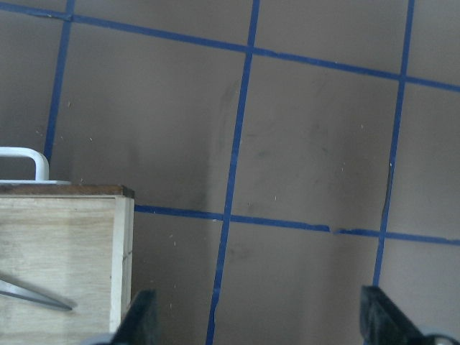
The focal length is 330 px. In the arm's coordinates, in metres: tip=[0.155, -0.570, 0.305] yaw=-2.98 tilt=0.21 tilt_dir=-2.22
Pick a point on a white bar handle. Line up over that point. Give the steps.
White bar handle: at (42, 167)
Spot straight below the gripper: (209, 224)
Offset right in the image ≈ -0.167 m
Offset up in the image ≈ 0.074 m
Image right, in the arm's axes = (cos(yaw), sin(yaw)) = (cos(-2.98), sin(-2.98)) = (-0.987, -0.161)
Image up, in the arm's axes = (-sin(yaw), cos(yaw)) = (0.161, -0.987)
Move = offset right × image right + offset up × image up = -0.167 × (-0.987, -0.161) + 0.074 × (0.161, -0.987) = (0.177, -0.046) m
New position = tip + move = (0.155, -0.570) + (0.177, -0.046) = (0.332, -0.616) m
Distance to move = √(0.177² + (-0.046)²) = 0.183 m
Lined up before moving (within 0.02 m)? 0.183 ≥ 0.02, so no
